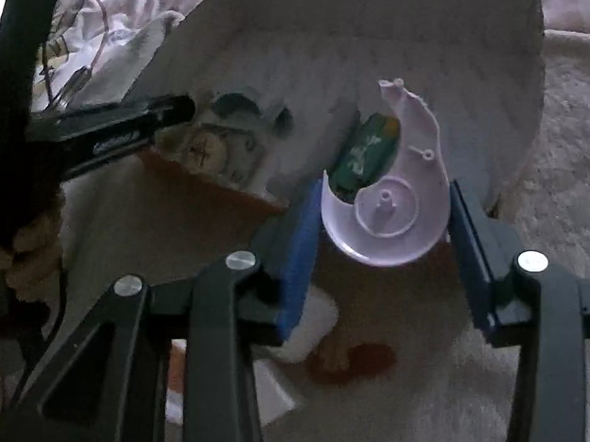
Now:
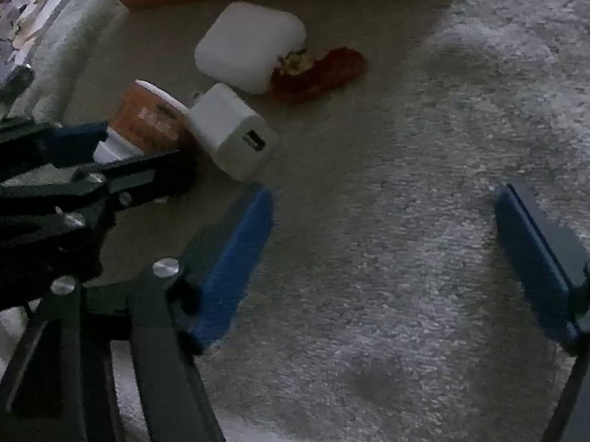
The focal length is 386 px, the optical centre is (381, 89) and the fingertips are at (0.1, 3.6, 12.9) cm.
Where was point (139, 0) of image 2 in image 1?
[157, 166]
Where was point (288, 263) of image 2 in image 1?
out of view
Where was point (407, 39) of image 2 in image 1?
[437, 343]
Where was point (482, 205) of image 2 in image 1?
out of view
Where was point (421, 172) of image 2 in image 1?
out of view
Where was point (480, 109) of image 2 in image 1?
[485, 415]
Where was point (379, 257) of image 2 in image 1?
out of view
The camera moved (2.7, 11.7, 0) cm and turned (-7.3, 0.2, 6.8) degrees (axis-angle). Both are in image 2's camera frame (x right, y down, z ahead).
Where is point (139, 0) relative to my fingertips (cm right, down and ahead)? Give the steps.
In image 1: (157, 166)
Lens distortion: too large to triangulate
Depth by eye ≈ 25.8 cm
Right of the camera ≈ -19.3 cm
Down from the camera ≈ -7.1 cm
Offset = (right, down, depth) − fingertips = (-19.3, -7.1, 25.8) − (0.1, 3.6, 12.9) = (-19.4, -10.7, 12.9) cm
Between the fingers? no
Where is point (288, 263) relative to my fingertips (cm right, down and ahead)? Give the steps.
In image 1: out of view, so can't triangulate
Depth by eye ≈ 12.6 cm
Right of the camera ≈ -3.3 cm
Down from the camera ≈ 6.3 cm
Offset = (right, down, depth) − fingertips = (-3.3, 6.3, 12.6) − (0.1, 3.6, 12.9) = (-3.4, 2.7, -0.3) cm
Between the fingers? no
